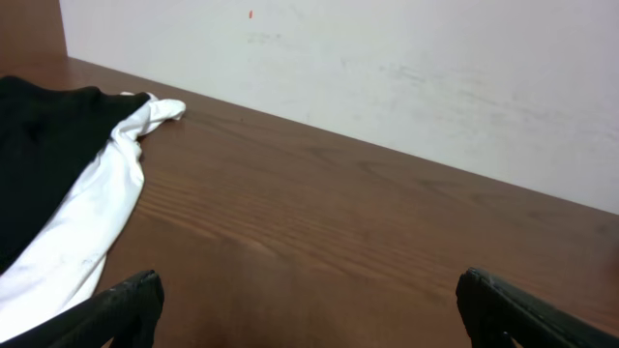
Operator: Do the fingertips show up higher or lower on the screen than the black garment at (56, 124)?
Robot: Lower.
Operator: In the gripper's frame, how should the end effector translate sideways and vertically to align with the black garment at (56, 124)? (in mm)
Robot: left by 312 / down by 40
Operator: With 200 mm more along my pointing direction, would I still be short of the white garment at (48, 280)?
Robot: No.
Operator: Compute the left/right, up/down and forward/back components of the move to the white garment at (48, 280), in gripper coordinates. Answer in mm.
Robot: left by 199 / down by 104 / forward by 105
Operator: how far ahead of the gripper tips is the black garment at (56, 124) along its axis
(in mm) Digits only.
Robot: 297
